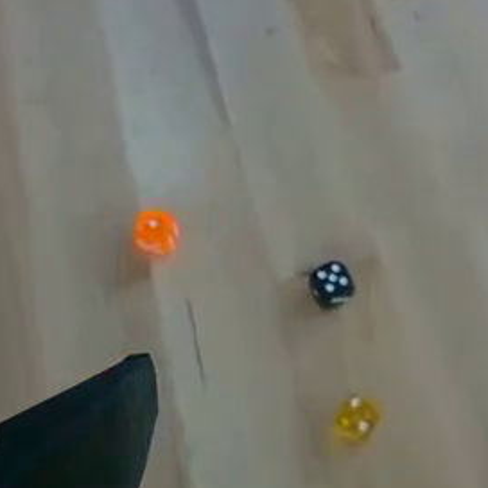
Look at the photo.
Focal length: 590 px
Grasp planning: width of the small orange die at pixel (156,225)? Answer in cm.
1.7 cm

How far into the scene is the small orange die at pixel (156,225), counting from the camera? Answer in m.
0.225 m

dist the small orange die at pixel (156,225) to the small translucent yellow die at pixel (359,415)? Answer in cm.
10.5 cm

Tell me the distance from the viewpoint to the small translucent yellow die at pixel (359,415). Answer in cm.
20.7 cm

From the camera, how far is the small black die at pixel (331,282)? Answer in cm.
22.2 cm

